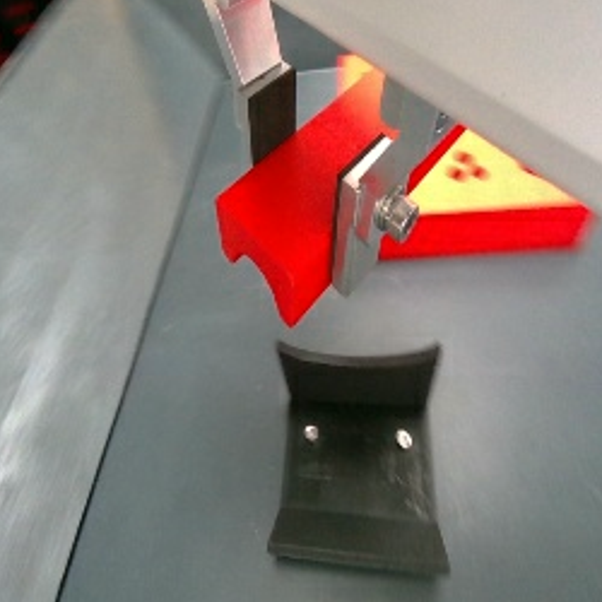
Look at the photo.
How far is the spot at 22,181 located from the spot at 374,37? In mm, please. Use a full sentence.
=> The real-world distance between the spot at 22,181 and the spot at 374,37 is approximately 420 mm.
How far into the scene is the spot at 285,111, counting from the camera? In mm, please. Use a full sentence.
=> The spot at 285,111 lies at roughly 147 mm from the camera.
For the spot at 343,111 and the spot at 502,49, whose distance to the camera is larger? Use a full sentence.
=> Between the spot at 343,111 and the spot at 502,49, the object deeper in the scene is the spot at 343,111.
